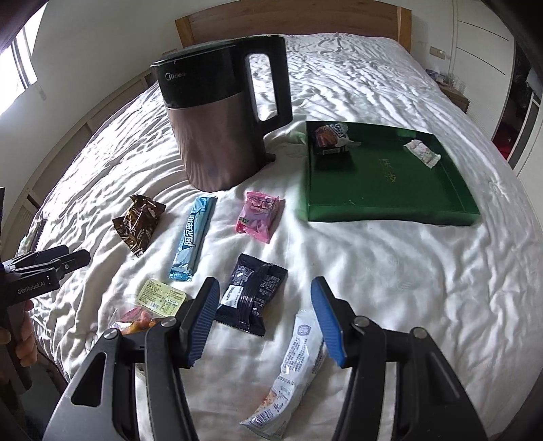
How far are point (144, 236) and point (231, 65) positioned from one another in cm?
27.6

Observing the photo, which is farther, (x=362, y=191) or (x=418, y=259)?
(x=362, y=191)

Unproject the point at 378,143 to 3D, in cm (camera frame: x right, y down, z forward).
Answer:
(22.5, -16.7, 34.8)

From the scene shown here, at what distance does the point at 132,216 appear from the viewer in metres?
0.28

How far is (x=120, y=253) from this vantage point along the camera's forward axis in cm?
27.8

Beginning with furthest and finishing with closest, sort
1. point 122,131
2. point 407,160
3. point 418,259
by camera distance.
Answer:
point 122,131 → point 407,160 → point 418,259

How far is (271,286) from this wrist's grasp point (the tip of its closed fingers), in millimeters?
95

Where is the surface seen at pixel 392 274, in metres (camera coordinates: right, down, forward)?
(0.149, 0.055, 0.207)

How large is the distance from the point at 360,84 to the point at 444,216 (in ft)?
1.79

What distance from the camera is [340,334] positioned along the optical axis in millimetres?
70

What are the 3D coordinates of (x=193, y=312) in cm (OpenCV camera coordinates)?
(-3.1, 3.8, 8.4)

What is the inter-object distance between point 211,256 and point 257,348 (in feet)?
0.41

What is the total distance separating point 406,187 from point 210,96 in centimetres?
32.2

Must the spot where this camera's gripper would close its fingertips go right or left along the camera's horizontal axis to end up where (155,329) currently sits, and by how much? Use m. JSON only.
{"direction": "left", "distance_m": 0.046}

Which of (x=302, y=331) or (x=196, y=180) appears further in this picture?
(x=196, y=180)

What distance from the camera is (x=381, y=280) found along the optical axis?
0.21m

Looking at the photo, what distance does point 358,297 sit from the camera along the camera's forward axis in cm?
20.2

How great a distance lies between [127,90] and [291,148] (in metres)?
1.84

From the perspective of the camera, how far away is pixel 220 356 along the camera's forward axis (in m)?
0.19

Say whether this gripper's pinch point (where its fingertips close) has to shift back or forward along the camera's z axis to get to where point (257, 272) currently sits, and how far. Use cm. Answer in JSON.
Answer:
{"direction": "forward", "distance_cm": 10.3}

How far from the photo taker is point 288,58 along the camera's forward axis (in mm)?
784

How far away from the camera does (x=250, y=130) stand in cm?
29.4

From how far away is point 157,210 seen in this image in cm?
29.7

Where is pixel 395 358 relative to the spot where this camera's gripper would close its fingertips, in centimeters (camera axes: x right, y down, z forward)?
(5.1, 1.5, -7.1)

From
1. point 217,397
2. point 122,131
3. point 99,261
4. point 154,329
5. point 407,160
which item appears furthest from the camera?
point 122,131

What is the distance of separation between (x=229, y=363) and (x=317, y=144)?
34.0 cm

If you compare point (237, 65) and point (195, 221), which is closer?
point (237, 65)
